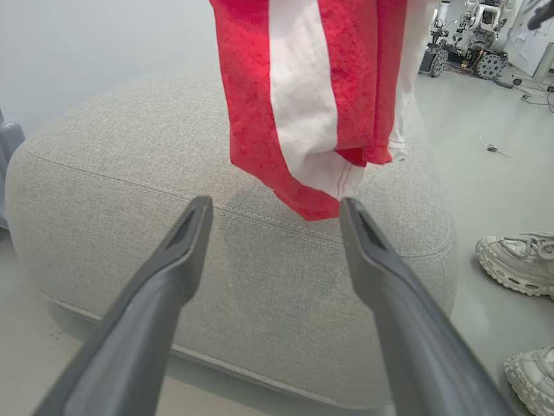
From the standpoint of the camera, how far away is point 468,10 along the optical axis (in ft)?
10.069

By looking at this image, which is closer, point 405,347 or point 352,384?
point 405,347

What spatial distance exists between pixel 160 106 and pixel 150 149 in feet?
0.305

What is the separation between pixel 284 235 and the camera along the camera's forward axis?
306mm

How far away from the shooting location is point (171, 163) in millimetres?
336

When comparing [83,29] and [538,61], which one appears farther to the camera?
[538,61]

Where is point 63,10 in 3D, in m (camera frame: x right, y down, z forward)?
(-0.438, -0.405, 0.600)

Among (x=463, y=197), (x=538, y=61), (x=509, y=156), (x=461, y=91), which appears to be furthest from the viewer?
(x=538, y=61)

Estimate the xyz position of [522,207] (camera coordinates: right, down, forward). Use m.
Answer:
(0.860, -0.004, 1.122)

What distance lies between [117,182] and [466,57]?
3.806m

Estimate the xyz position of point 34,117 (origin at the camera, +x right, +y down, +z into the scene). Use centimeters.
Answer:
(-49.4, -18.4, 61.2)

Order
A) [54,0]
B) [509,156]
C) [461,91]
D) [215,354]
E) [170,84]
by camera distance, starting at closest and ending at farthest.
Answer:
[215,354]
[170,84]
[54,0]
[509,156]
[461,91]

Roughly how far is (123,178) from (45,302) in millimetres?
379

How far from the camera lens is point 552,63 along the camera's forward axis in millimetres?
2981

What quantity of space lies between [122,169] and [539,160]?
183.1cm

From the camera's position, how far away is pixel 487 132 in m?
1.723

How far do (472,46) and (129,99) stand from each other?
12.531 feet

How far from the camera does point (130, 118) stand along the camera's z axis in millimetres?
383

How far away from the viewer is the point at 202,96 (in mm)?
445

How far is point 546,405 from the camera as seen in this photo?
0.487 meters

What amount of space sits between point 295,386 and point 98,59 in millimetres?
802

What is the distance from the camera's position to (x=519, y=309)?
0.696 m

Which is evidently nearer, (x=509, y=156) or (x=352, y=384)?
(x=352, y=384)
